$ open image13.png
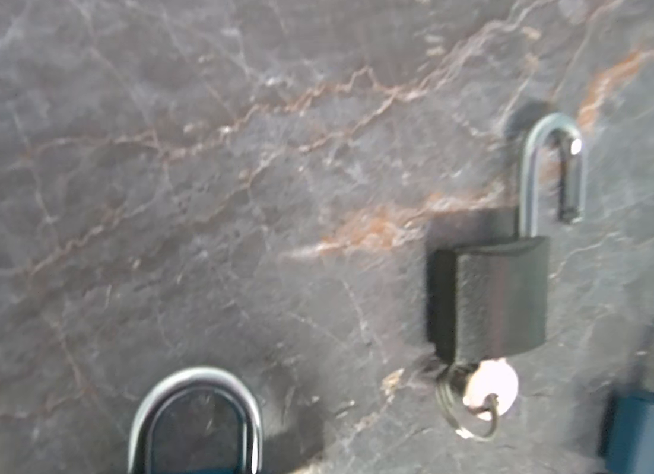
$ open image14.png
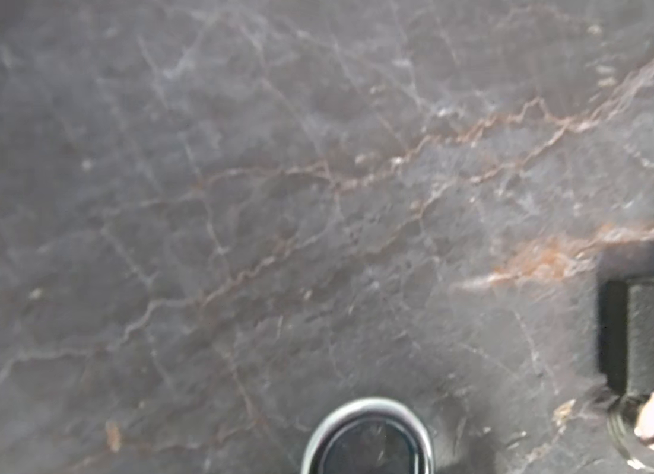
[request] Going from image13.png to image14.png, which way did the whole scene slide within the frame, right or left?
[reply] Right
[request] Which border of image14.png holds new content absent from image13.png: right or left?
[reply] Left
